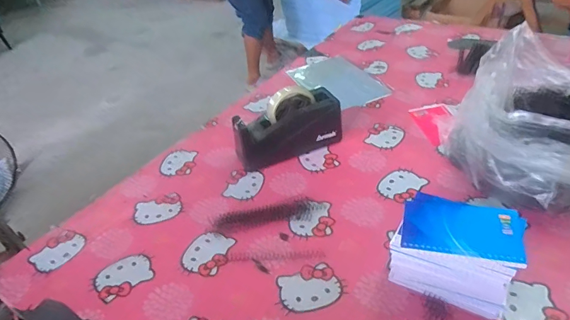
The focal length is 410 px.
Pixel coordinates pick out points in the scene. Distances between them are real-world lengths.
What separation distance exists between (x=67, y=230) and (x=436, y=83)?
2.732 ft

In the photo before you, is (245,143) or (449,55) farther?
(449,55)

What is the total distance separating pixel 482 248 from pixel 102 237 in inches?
22.43

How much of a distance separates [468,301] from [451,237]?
0.086 metres

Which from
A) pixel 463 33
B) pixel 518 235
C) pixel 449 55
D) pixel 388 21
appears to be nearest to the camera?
pixel 518 235

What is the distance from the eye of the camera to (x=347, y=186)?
70.5 cm

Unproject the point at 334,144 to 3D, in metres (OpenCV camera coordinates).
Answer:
(0.099, -0.031, 0.802)

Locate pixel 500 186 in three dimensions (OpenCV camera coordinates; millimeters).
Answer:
(328, 40, 604)

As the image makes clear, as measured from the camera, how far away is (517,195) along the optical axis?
0.588 meters

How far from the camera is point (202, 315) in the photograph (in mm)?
532

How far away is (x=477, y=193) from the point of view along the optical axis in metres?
0.641

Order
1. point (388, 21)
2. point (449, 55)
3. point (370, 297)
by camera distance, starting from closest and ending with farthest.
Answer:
point (370, 297)
point (449, 55)
point (388, 21)

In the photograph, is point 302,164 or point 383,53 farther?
point 383,53

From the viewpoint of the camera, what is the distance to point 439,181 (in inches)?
26.56

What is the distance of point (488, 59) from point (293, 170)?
0.390 meters

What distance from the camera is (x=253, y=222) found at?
0.659m

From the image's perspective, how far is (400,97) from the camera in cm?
93.0

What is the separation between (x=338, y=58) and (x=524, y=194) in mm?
688

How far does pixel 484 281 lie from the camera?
44.4cm

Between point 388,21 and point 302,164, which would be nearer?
point 302,164

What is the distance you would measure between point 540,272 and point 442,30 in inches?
34.64

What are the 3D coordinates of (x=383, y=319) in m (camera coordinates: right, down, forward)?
(0.121, 0.197, 0.492)

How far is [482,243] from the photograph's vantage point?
17.54 inches
